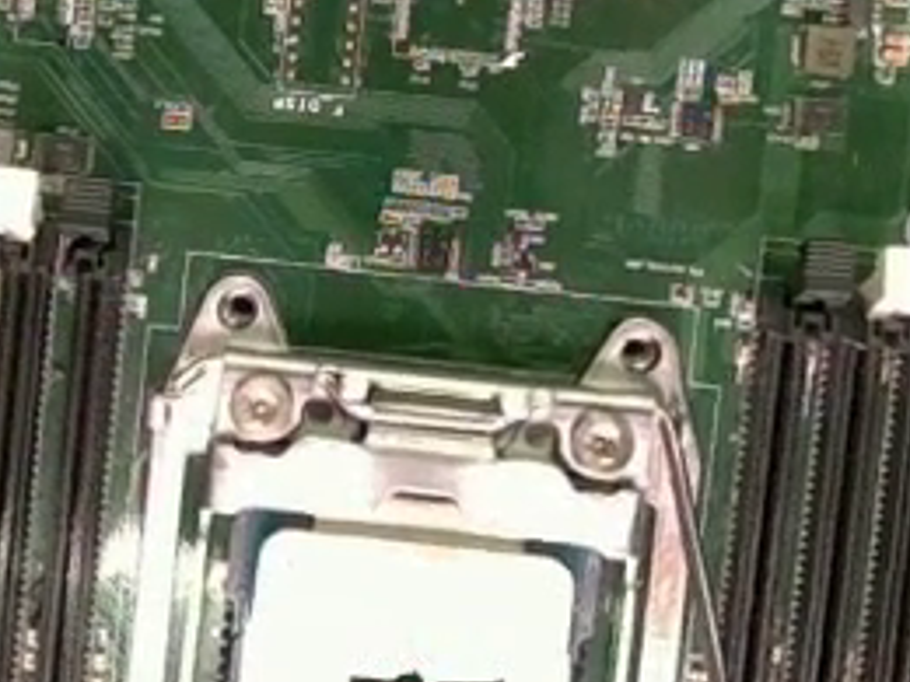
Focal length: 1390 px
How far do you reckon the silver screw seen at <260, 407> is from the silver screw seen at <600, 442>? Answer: About 46 mm apart.
